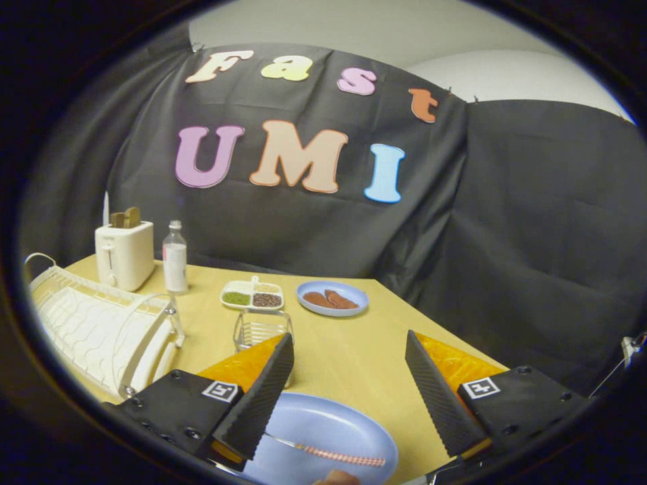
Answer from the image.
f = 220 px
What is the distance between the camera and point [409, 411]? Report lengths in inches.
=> 7.9 in
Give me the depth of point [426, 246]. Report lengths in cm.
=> 98.4 cm
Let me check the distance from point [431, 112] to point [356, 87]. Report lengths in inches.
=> 16.8 in
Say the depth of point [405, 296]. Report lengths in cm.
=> 104.2 cm
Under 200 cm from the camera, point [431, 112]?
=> yes
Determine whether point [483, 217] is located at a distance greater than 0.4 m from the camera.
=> yes
